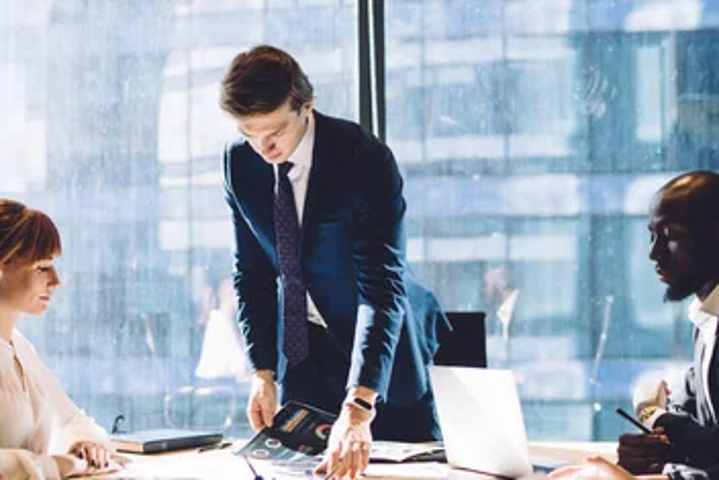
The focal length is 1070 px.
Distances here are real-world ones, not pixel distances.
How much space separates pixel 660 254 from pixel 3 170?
8.55 ft

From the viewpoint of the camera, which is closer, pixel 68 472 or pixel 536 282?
pixel 68 472

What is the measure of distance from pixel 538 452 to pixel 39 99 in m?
2.38

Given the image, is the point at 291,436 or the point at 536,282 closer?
the point at 291,436

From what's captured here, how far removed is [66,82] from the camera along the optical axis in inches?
156

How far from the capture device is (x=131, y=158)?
13.0 feet

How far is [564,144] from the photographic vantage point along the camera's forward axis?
3.84 metres

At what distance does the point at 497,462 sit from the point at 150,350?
6.82 feet

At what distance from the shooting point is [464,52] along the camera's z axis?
3.84m

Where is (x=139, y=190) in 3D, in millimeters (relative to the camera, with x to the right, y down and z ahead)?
(-823, -185, 3952)

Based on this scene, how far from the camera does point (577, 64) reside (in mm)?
3844

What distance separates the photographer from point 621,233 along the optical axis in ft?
12.6

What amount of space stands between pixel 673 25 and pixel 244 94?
1988 millimetres

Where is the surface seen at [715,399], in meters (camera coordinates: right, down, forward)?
(0.72, 0.32, 2.23)

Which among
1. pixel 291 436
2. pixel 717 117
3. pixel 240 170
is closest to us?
pixel 291 436

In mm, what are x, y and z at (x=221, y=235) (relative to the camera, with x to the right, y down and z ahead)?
(-514, -15, 3950)

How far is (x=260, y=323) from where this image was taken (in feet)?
9.48

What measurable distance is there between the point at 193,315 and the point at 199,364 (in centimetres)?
19

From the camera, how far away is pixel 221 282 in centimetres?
394

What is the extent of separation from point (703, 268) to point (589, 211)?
1560mm

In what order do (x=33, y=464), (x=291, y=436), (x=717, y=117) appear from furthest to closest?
(x=717, y=117) → (x=291, y=436) → (x=33, y=464)

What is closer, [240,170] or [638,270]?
[240,170]

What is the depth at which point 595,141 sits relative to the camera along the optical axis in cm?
384
